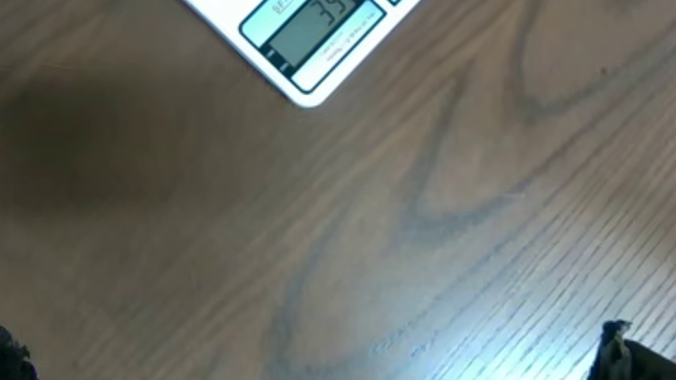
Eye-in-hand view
The spot at pixel (500,358) — depth in m? 0.339 m
Can you tell how far the spot at pixel (23,253) is from the camera in m? 0.331 m
Distance, the spot at pixel (0,230) to the spot at pixel (500,358) in m? 0.288 m
How far off is the spot at pixel (667,327) from whoever took this picture in m? 0.346 m
what is distance of the spot at pixel (200,145) to the camera
(in m) 0.343 m
What is the distance between the camera and the spot at pixel (4,65) in m? 0.342 m
What is the depth value of the spot at pixel (395,12) in m? 0.343 m
